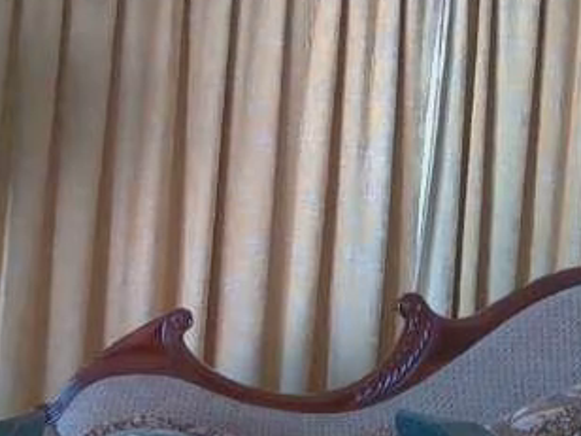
Input: What depth does the camera see the spot at pixel (368,319) at? Roughly is fine. Reply in plain English.
Output: The spot at pixel (368,319) sits about 2.3 m away.
Input: the depth at the spot at pixel (12,153)? Roughly is fine. Reply in plain English.
Output: Looks like 2.3 m.
Input: In this image, is the spot at pixel (398,191) over 4 m away from the camera?
Output: No
